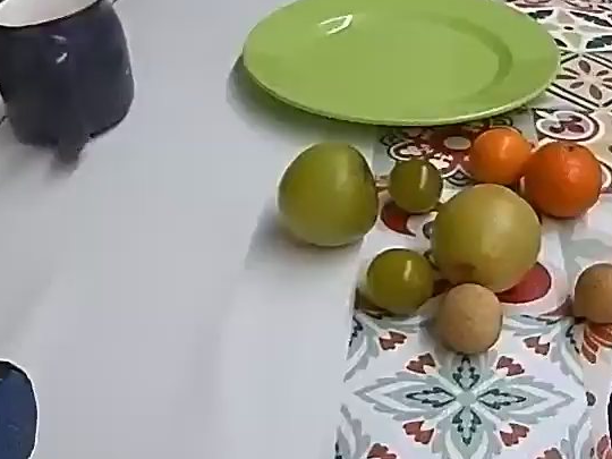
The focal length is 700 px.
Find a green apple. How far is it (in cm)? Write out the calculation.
Position in the image: (328, 194)
Opposite edges: (328, 143), (328, 248)
Size in pixels = 248 - 143 = 105 px
Physical size ≈ 4.9 cm
Distance from the camera = focal length × physical size / size in pixels = 700 × 4.9 / 105 = 32.7 cm
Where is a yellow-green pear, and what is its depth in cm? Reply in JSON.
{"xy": [486, 239], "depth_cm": 28.2}
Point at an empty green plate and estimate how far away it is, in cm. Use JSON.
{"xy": [401, 54], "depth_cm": 50.0}
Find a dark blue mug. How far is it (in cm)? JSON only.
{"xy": [61, 60], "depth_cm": 37.9}
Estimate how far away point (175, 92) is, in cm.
47.9
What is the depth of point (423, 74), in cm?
47.3
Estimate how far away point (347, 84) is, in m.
0.464
